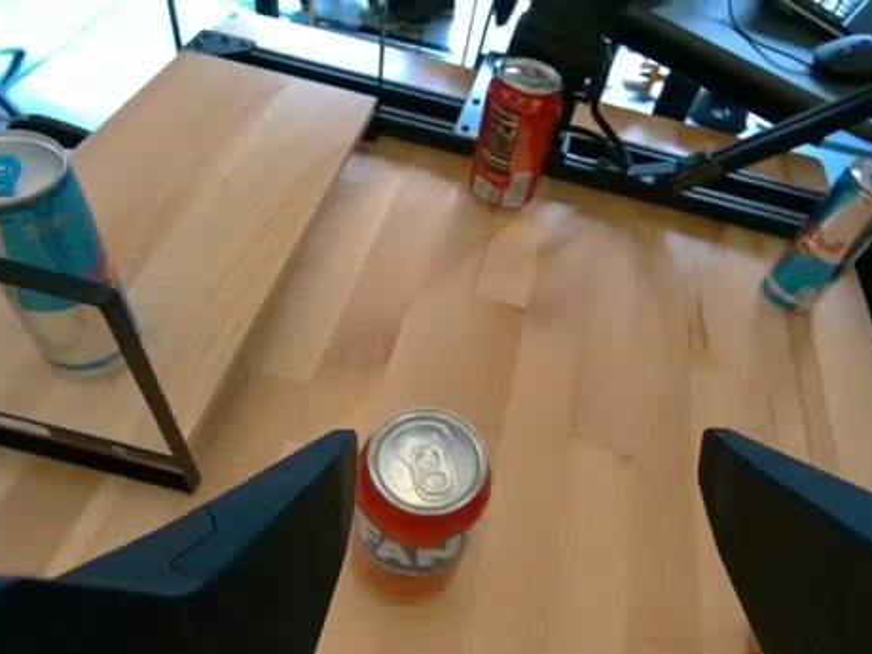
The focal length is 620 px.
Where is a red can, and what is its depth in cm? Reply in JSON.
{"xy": [522, 114], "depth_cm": 51.1}
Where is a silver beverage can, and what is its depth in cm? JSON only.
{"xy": [871, 192], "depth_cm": 47.1}
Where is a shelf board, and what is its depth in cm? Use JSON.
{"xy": [205, 192], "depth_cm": 47.0}
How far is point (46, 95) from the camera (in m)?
1.927
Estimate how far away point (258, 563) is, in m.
0.068
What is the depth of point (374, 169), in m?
0.591
